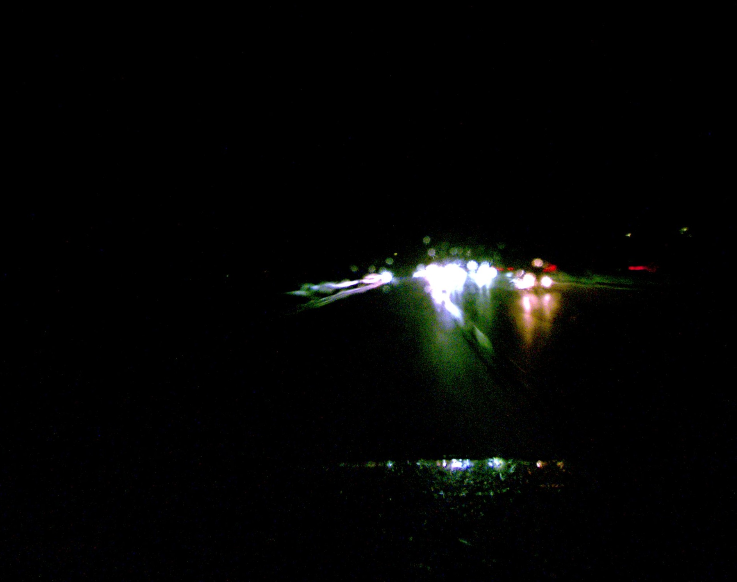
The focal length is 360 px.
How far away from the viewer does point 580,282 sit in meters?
29.1

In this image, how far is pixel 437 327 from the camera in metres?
10.2

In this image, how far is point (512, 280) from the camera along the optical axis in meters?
24.7

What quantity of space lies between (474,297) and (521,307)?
5.42 m

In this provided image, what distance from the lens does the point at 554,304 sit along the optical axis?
14748 millimetres

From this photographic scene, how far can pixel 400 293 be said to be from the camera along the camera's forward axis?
2650 cm

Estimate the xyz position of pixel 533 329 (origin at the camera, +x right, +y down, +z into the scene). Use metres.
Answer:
(4.43, 1.05, 9.17)

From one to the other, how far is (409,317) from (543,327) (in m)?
4.63

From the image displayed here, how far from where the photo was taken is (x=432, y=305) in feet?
53.1

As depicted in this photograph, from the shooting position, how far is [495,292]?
76.3 feet

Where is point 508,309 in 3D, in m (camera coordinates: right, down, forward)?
(5.59, 0.76, 13.77)

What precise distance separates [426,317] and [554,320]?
13.5ft

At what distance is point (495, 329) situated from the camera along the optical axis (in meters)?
9.34

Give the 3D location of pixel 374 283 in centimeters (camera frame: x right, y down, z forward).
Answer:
(48, -58, 2937)

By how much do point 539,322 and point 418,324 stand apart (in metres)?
3.63

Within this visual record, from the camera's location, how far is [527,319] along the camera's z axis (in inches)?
422

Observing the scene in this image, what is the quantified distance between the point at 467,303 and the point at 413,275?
61.6 metres

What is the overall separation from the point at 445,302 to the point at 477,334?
880cm
